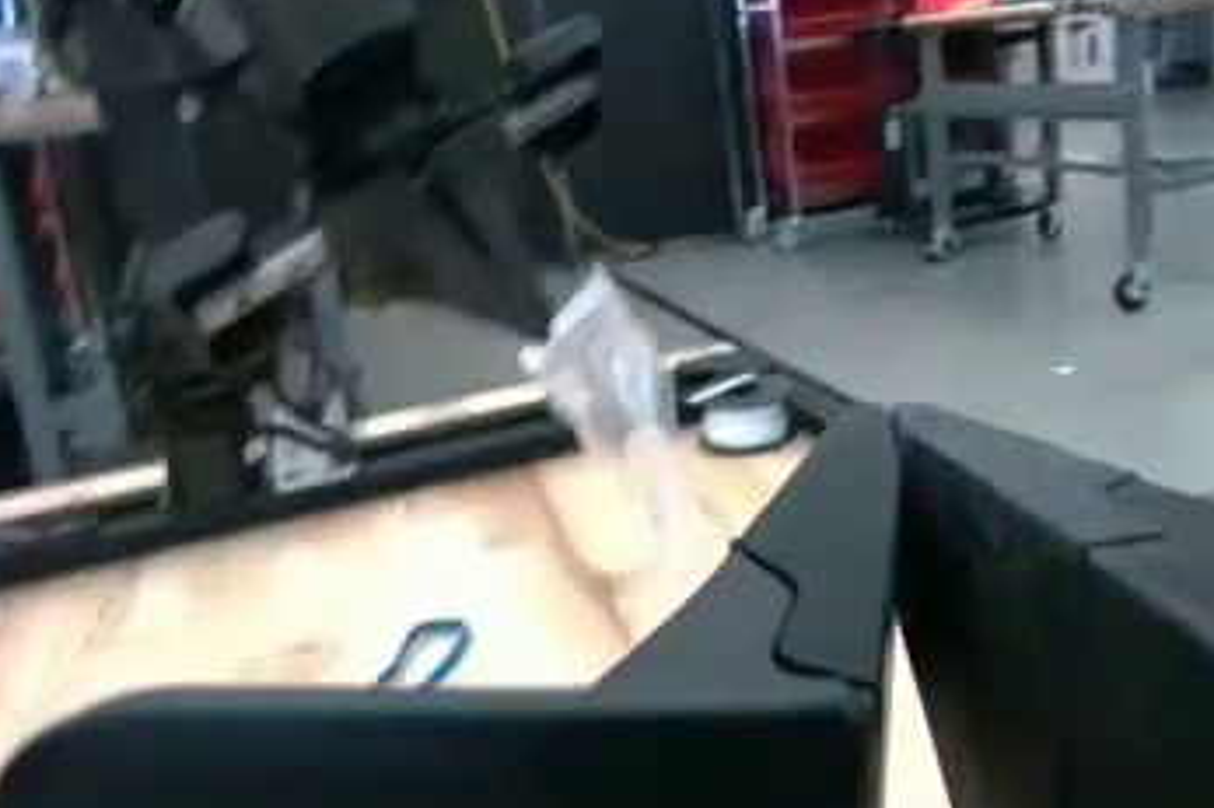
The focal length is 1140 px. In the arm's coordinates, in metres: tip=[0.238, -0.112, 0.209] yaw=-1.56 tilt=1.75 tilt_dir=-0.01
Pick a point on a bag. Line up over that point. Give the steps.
Bag: at (603, 397)
Where the gripper would land: below the image
Gap right in the image ≈ -0.075 m
Gap up in the image ≈ 0.257 m
Image right, in the arm's axes = (cos(yaw), sin(yaw)) = (cos(-1.56), sin(-1.56)) = (0.011, -1.000)
Image up, in the arm's axes = (-sin(yaw), cos(yaw)) = (1.000, 0.011)
Move = gap right * image right + gap up * image up = -0.075 * (0.011, -1.000) + 0.257 * (1.000, 0.011) = (0.256, 0.078) m
Goal = tip + move = (0.238, -0.112) + (0.256, 0.078) = (0.494, -0.034) m
Length of the move = sqrt(0.256^2 + 0.078^2) = 0.268 m
Lined up before the move (within 0.02 m)? 0.268 >= 0.02, so no
